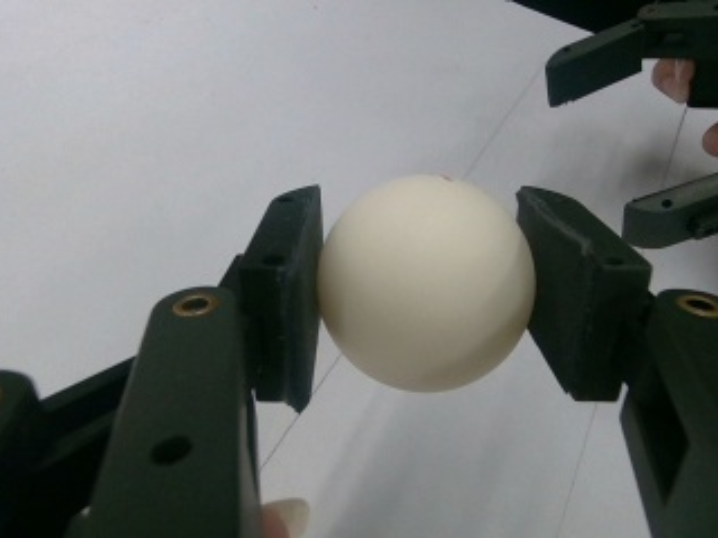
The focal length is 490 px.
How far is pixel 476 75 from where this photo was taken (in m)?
0.303

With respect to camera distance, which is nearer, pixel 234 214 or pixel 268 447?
pixel 268 447

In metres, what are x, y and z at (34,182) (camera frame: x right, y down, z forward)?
(-0.139, -0.037, 0.216)

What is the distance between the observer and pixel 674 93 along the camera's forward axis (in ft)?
0.696

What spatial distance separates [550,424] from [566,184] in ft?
0.437

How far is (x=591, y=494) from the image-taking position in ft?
0.527

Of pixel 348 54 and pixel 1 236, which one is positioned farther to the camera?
pixel 348 54

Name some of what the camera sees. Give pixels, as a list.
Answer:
- cream-white ball [427, 283]

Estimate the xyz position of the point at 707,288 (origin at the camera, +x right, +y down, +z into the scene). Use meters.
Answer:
(0.164, 0.009, 0.218)

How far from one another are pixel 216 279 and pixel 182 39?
0.567ft

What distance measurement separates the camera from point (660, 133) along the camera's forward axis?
28.7 centimetres

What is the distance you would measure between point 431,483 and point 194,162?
6.83 inches

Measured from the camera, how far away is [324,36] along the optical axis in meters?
0.308

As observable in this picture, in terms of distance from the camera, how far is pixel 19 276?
0.620ft

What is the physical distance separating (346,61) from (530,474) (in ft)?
0.806

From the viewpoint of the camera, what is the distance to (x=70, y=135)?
0.770 feet

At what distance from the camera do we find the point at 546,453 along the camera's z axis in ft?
0.550

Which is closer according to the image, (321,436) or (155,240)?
(321,436)
